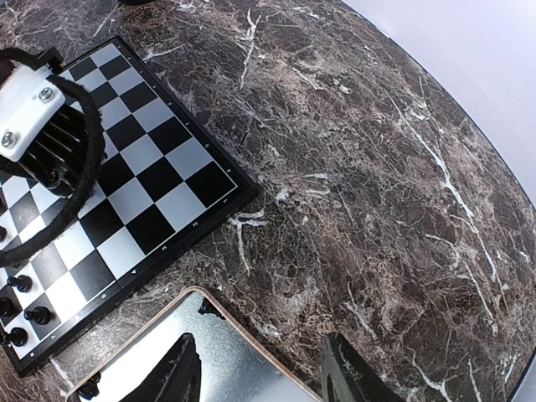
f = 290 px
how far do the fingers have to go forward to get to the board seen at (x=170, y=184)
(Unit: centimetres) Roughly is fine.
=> 16 cm
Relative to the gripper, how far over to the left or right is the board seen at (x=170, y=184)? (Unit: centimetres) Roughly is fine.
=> left by 8 cm
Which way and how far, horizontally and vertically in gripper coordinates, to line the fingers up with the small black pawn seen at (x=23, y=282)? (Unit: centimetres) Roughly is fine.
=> left by 20 cm, down by 5 cm
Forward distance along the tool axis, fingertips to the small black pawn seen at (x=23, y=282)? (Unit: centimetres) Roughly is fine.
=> 7 cm
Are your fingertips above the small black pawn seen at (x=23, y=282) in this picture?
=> no
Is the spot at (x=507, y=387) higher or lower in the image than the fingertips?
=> lower
